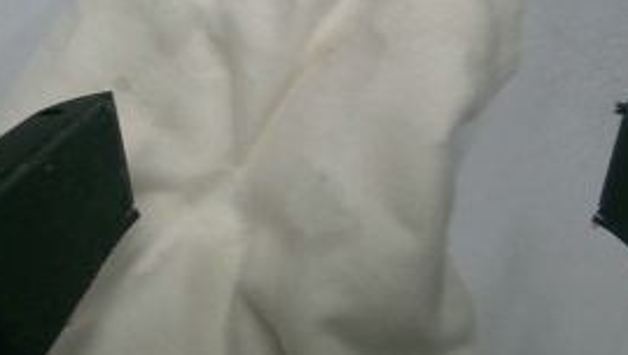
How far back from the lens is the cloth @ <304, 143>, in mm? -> 92
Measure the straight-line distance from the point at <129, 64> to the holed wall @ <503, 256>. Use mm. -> Not in the image
